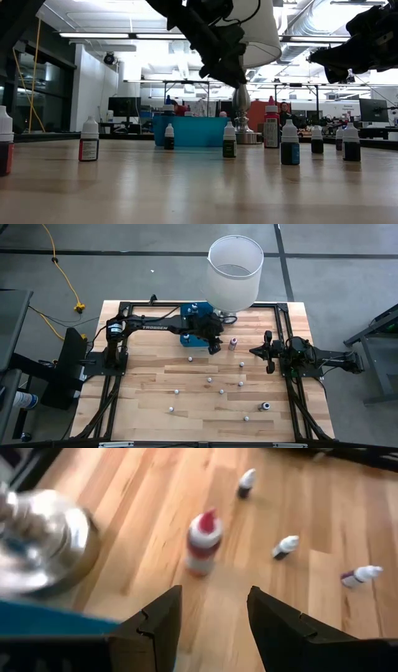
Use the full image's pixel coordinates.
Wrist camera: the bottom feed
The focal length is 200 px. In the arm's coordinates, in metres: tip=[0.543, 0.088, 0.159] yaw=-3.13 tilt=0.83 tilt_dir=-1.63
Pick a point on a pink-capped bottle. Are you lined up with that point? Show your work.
Pink-capped bottle: at (203, 541)
Spot straight below the gripper: (201, 633)
Offset right in the picture ≈ -0.004 m
Offset up in the picture ≈ 0.065 m
Picture right, in the arm's axes = (cos(yaw), sin(yaw)) = (cos(-3.13), sin(-3.13)) = (-1.000, -0.012)
Picture up, in the arm's axes = (-sin(yaw), cos(yaw)) = (0.012, -1.000)
Move = offset right × picture right + offset up × picture up = -0.004 × (-1.000, -0.012) + 0.065 × (0.012, -1.000) = (0.005, -0.065) m
New position = tip + move = (0.543, 0.088) + (0.005, -0.065) = (0.548, 0.023) m
Length of the move = √(0.005² + (-0.065)²) = 0.065 m
Lined up (within 0.02 m)? 0.065 ≥ 0.02, so no
